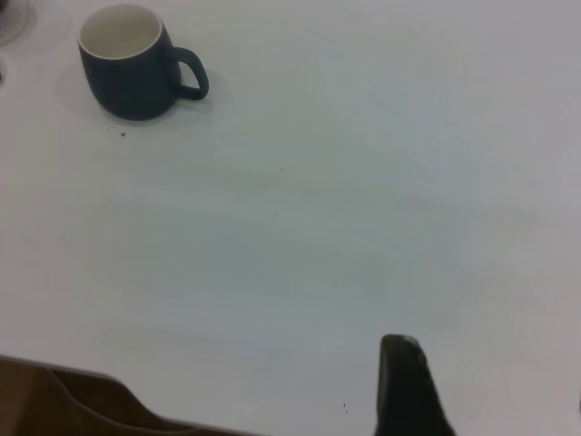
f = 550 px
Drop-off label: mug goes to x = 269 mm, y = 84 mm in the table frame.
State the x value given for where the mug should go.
The x value given for the mug is 269 mm.

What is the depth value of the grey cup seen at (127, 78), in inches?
20.5 inches

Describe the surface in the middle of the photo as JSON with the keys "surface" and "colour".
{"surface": "tabletop", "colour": "white"}

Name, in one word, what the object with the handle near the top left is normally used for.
Drinking

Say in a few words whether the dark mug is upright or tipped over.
Upright

